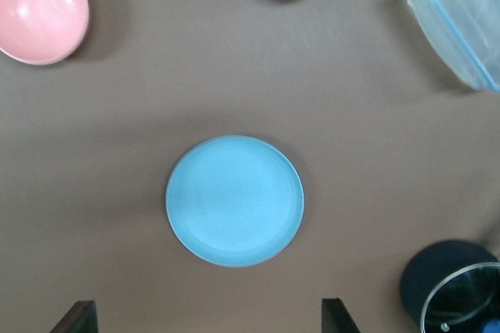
the light blue plate seen at [235, 193] breadth ... 20.2 centimetres
